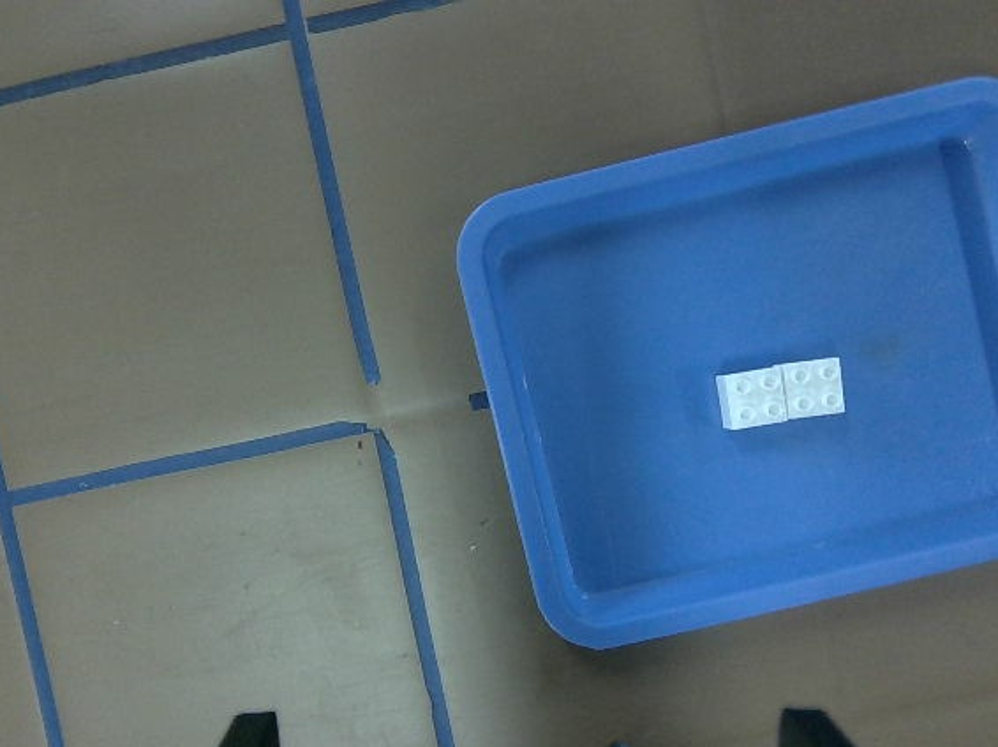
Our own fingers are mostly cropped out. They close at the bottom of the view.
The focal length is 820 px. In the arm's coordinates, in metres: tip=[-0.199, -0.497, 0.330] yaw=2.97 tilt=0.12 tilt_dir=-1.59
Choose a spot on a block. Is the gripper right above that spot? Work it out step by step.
Block: pixel (750, 395)
Spot straight below the gripper: (506, 521)
Gap right in the picture ≈ 0.141 m
Gap up in the picture ≈ 0.074 m
Picture right, in the arm's axes = (cos(yaw), sin(yaw)) = (cos(2.97), sin(2.97)) = (-0.985, 0.171)
Picture up, in the arm's axes = (-sin(yaw), cos(yaw)) = (-0.171, -0.985)
Move = gap right * picture right + gap up * picture up = 0.141 * (-0.985, 0.171) + 0.074 * (-0.171, -0.985) = (-0.152, -0.049) m
Goal = tip + move = (-0.199, -0.497) + (-0.152, -0.049) = (-0.351, -0.546) m
Length of the move = sqrt((-0.152)^2 + (-0.049)^2) = 0.160 m
Lined up (within 0.02 m)? 0.160 >= 0.02, so no
